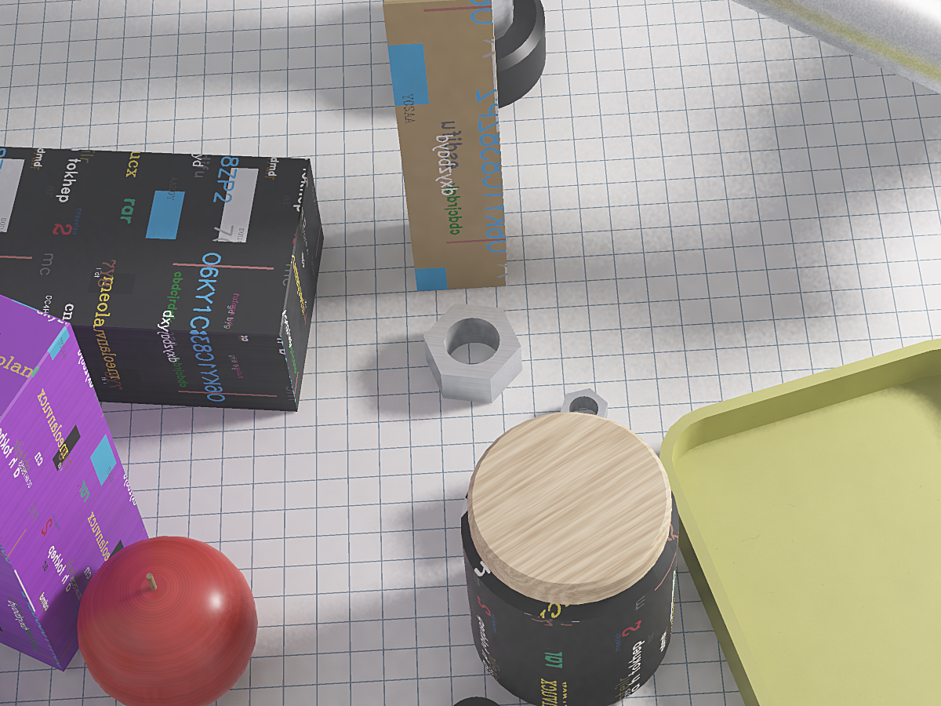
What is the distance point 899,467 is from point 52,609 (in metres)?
0.367

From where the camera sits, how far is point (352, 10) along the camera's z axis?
3.619ft

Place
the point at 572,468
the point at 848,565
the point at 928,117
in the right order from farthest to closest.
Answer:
the point at 928,117
the point at 848,565
the point at 572,468

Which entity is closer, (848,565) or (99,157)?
(848,565)

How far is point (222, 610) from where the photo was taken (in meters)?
0.856

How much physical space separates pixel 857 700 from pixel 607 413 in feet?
0.562

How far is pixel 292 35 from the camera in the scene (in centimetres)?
109.6

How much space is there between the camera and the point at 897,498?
0.930m

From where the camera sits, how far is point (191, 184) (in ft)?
3.173

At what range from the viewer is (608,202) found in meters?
1.028

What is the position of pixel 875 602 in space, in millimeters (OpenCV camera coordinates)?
(170, 105, 904)

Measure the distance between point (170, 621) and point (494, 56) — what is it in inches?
10.23

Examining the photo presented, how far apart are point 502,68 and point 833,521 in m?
0.275

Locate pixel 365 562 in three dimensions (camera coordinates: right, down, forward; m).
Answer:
(-0.045, 0.090, 0.929)

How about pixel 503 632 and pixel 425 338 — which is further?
pixel 425 338

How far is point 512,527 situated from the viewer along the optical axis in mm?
810

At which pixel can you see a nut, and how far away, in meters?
[467, 331], 0.980 meters

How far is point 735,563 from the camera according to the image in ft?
3.009
